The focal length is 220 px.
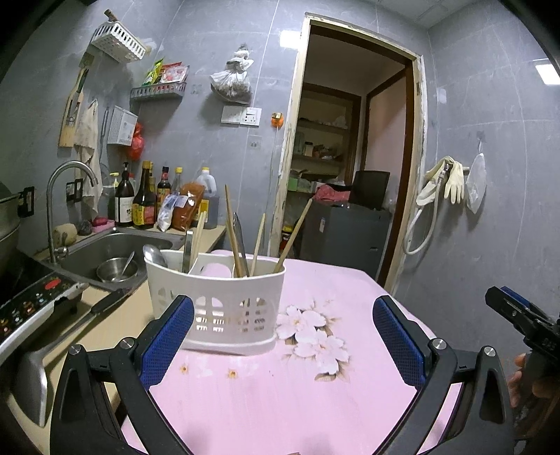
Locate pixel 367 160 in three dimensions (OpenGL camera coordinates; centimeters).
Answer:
(83.1, 73.1, -187.4)

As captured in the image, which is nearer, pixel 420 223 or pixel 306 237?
pixel 420 223

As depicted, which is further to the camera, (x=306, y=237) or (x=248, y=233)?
(x=306, y=237)

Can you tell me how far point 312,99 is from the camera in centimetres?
197.8

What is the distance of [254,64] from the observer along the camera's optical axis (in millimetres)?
758

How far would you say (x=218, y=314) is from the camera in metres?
0.244

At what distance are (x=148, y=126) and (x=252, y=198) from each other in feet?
2.107

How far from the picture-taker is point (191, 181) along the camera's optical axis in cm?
87.9

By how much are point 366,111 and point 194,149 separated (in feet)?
6.136

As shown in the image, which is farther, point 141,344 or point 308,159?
point 308,159

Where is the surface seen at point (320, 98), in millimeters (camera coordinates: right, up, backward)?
(427, 1496, -1966)

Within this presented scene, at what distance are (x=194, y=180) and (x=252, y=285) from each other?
788 mm

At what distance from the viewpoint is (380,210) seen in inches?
56.30

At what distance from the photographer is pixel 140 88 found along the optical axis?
636mm

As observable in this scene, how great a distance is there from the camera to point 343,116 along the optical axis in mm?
2022

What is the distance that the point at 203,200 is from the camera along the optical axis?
813 millimetres

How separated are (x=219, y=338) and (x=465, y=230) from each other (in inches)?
41.11

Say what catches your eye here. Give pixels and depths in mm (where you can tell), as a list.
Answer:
- big knife (34, 376)
- pink cloth (280, 403): 193 mm
- counter (116, 326): 240 mm
- small metal bowl (114, 270): 594 mm
- sink (116, 249): 628 mm
- spoon (154, 254): 249 mm
